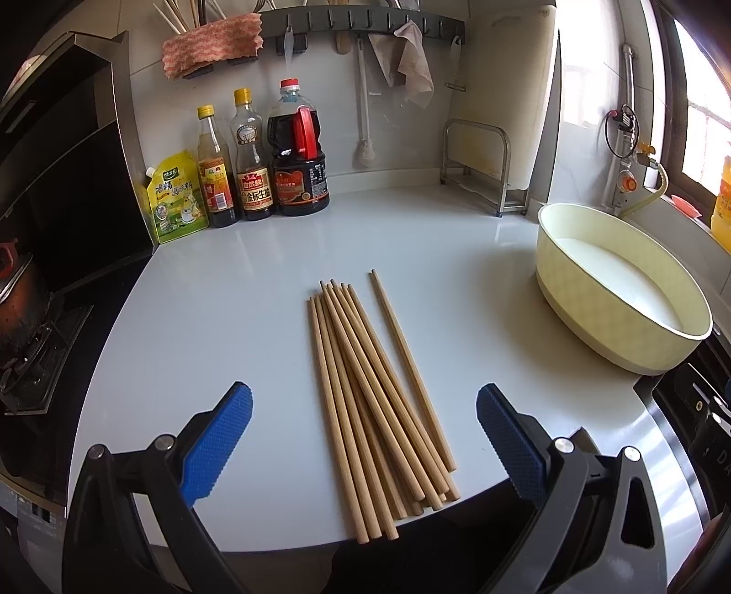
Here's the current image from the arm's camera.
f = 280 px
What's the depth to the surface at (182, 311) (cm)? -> 30 cm
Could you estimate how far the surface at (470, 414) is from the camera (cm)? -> 19 cm
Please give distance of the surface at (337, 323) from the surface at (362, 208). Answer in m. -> 0.32 m
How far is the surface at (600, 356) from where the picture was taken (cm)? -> 21 cm
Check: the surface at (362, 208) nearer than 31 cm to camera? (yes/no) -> no
